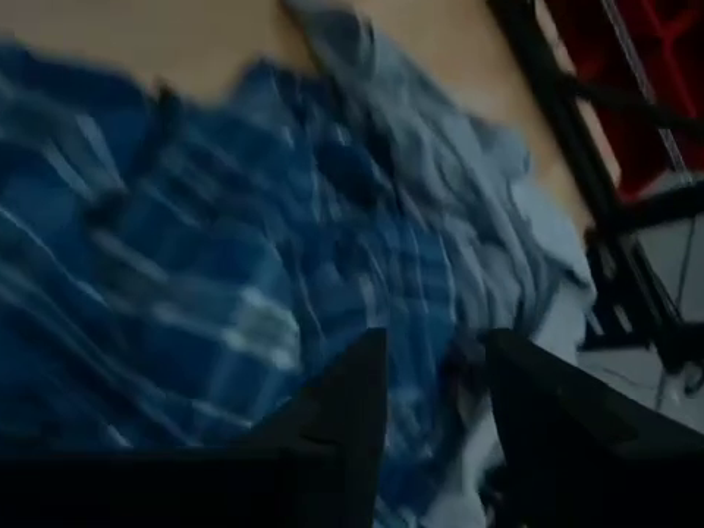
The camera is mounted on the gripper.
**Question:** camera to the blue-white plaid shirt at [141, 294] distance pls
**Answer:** About 18.7 centimeters.

